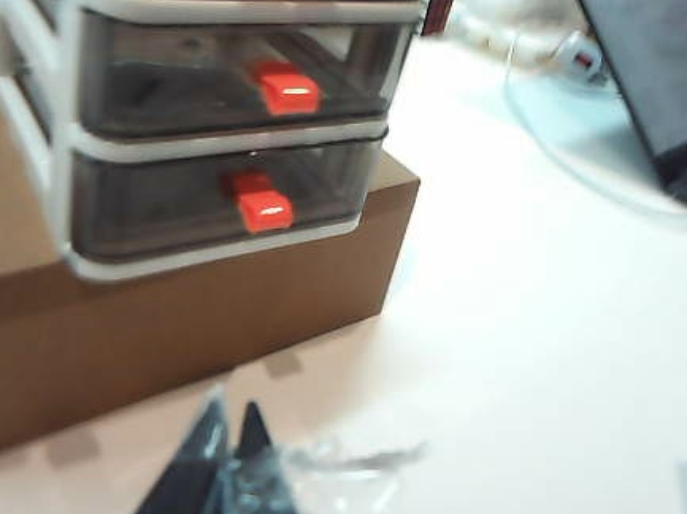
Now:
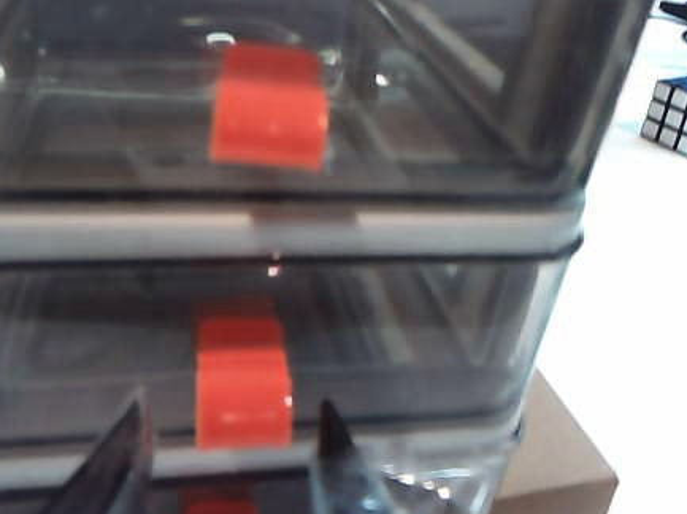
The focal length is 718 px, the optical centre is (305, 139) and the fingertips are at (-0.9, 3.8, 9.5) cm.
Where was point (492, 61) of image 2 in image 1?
out of view
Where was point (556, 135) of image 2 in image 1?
out of view
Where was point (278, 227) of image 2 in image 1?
[303, 7]
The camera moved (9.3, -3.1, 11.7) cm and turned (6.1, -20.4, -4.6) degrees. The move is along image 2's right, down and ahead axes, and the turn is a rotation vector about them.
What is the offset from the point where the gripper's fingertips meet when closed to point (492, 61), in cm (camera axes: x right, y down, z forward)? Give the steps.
In image 1: out of view, so can't triangulate
Depth ≈ 11.5 cm
Right of the camera = (x - centre x) * depth / focal length = (492 - 305) * 11.5 / 718 = 3.0 cm
Down from the camera = (y - centre y) * depth / focal length = (61 - 139) * 11.5 / 718 = -1.2 cm
Offset = (right, down, depth) - fingertips = (3.0, -1.2, 11.5) - (-0.9, 3.8, 9.5) = (3.9, -5.0, 2.0) cm
Between the fingers? no
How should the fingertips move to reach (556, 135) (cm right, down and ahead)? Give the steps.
In image 1: out of view, so can't triangulate
Depth ≈ 12.8 cm
Right of the camera = (x - centre x) * depth / focal length = (556 - 305) * 12.8 / 718 = 4.5 cm
Down from the camera = (y - centre y) * depth / focal length = (135 - 139) * 12.8 / 718 = -0.1 cm
Offset = (right, down, depth) - fingertips = (4.5, -0.1, 12.8) - (-0.9, 3.8, 9.5) = (5.4, -3.9, 3.3) cm
Between the fingers? no
